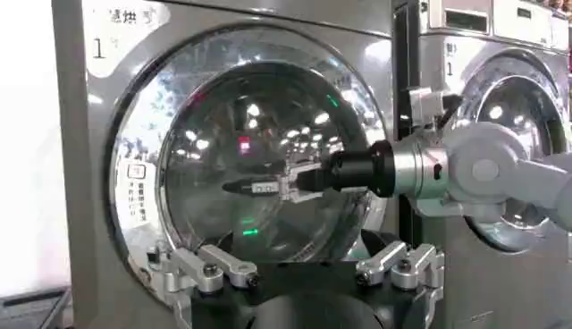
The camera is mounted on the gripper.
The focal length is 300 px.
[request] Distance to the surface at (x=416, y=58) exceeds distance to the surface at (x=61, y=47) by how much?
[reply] The range offset of the surface at (x=416, y=58) beyond the surface at (x=61, y=47) is 26.3 cm.
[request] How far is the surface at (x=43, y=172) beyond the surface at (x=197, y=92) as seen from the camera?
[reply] The depth of the surface at (x=43, y=172) minus the depth of the surface at (x=197, y=92) comes out to 64.0 cm.
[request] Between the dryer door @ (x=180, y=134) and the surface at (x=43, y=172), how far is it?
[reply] Between the surface at (x=43, y=172) and the dryer door @ (x=180, y=134), the distance is 100.5 cm.
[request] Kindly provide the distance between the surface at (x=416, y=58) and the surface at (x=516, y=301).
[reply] The real-world distance between the surface at (x=416, y=58) and the surface at (x=516, y=301) is approximately 74.6 cm.
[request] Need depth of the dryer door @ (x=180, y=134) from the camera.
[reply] The dryer door @ (x=180, y=134) has a depth from the camera of 53.0 cm.
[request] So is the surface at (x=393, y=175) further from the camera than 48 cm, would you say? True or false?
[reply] false
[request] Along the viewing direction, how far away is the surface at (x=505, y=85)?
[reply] Along the camera's viewing axis, the surface at (x=505, y=85) is 82.8 cm out.
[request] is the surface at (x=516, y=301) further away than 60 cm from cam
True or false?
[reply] true
